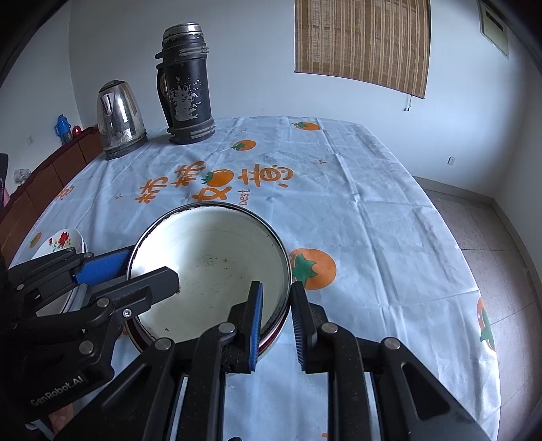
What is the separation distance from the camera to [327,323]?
82 millimetres

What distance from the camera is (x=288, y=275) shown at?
4.90 inches

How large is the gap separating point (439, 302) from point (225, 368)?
0.239 metres

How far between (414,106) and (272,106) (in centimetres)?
128.5

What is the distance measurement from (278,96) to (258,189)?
1.527 metres

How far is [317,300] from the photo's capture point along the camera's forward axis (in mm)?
188

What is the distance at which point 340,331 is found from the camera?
0.076m

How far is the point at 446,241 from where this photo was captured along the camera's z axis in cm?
23.6

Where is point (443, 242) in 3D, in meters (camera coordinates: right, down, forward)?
(0.255, 0.012, 0.235)

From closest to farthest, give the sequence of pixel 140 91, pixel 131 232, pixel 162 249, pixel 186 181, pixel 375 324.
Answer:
pixel 162 249, pixel 375 324, pixel 131 232, pixel 186 181, pixel 140 91

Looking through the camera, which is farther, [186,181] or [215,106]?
[215,106]

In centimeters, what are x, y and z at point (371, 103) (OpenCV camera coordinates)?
(82.4, -109.1, 135.9)

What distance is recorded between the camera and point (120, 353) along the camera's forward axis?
0.138 meters

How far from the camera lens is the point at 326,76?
1.266 m

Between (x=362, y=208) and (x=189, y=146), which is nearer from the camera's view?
(x=362, y=208)

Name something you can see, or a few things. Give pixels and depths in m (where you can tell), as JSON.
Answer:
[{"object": "wooden cabinet", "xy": [41, 179]}, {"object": "red flower", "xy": [63, 241]}, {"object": "table", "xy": [373, 220], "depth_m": 0.267}, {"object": "tiled floor", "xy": [491, 244]}, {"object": "steel kettle", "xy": [119, 118], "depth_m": 0.418}, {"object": "black thermos", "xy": [186, 84], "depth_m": 0.364}]

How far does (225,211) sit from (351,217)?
0.184 meters

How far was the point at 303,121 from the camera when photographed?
1.935 feet
